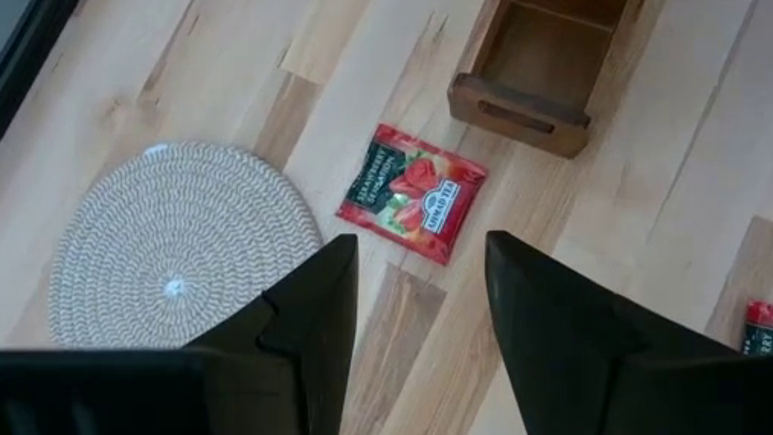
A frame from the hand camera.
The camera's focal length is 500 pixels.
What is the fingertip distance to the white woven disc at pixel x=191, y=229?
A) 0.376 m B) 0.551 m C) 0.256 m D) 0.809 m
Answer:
C)
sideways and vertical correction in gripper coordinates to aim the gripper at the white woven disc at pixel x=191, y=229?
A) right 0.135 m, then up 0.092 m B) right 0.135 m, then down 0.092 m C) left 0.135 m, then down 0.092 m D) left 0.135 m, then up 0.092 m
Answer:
C)
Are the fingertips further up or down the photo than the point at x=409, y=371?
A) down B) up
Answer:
B)
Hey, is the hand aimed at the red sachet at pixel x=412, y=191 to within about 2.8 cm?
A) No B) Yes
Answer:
A)
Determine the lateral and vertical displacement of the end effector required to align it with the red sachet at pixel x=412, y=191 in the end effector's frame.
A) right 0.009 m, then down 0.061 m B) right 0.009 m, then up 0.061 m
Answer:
A)
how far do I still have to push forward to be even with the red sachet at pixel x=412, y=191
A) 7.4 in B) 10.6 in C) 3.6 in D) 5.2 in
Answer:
A)
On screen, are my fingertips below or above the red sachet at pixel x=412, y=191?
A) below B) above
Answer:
A)
